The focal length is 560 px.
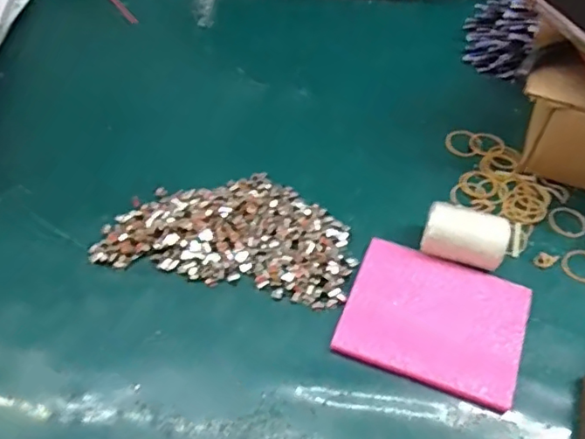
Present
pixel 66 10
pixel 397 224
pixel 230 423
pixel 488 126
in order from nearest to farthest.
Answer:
pixel 230 423 < pixel 397 224 < pixel 488 126 < pixel 66 10

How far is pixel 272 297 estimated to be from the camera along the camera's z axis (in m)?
0.45

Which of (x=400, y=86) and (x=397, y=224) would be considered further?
(x=400, y=86)

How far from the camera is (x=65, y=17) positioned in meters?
0.65

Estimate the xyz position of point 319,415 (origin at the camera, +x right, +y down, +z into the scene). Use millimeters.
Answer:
(19, 139, 383)

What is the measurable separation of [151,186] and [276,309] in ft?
0.54

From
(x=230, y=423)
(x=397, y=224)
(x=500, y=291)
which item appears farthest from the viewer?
(x=397, y=224)

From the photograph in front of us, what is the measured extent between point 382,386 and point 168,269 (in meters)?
0.20

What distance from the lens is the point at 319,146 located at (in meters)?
0.56

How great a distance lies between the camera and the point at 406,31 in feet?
2.26

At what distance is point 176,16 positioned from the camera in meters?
0.67

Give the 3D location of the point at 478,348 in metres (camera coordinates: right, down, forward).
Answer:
(0.140, 0.098, 0.406)

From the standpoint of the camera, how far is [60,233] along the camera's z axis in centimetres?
48.1

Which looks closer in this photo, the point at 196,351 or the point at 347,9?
the point at 196,351

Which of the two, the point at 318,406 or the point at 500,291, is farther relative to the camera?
the point at 500,291

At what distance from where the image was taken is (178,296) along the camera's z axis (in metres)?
0.45

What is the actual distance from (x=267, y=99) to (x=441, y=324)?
30.5 cm

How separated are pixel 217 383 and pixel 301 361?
0.208 feet

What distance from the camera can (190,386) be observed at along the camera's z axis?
1.311 feet

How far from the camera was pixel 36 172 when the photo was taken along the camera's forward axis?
50.9 cm

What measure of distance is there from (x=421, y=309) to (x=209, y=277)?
0.17 metres

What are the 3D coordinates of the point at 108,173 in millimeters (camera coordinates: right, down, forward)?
(-161, -39, 510)

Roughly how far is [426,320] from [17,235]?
34.3cm
